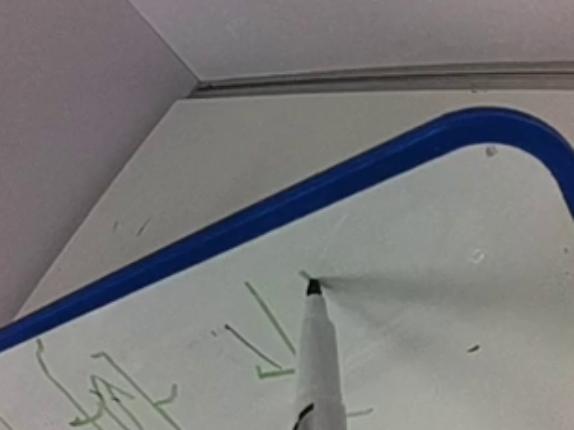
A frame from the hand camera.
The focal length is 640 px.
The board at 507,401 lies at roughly 5.9 in from the camera.
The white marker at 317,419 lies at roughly 4.3 in from the camera.
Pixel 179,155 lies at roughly 29.4 in from the camera.
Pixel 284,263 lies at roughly 5.6 in from the camera.
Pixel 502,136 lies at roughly 4.5 in from the camera.
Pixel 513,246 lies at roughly 4.9 in from the camera.
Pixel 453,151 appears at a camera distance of 4.6 in.
